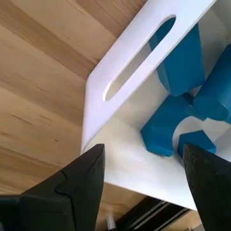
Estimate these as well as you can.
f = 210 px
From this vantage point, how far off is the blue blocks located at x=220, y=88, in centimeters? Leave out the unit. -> 15.5
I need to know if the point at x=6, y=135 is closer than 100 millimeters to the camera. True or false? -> false
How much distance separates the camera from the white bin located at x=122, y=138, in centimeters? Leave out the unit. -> 18.7
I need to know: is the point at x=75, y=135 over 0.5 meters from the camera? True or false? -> false
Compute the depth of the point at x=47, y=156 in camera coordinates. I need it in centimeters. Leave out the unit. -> 22.7
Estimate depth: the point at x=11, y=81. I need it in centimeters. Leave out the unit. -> 17.1
